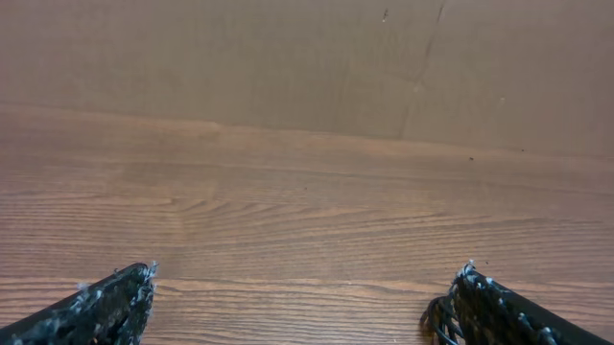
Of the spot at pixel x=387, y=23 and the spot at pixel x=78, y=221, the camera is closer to the spot at pixel x=78, y=221.
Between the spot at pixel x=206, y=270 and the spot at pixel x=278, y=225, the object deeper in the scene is the spot at pixel x=278, y=225.
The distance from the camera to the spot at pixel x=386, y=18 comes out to 53.6 cm.
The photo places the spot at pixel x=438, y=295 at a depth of 31.3 cm.
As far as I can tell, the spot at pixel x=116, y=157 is 44.2 cm from the camera.
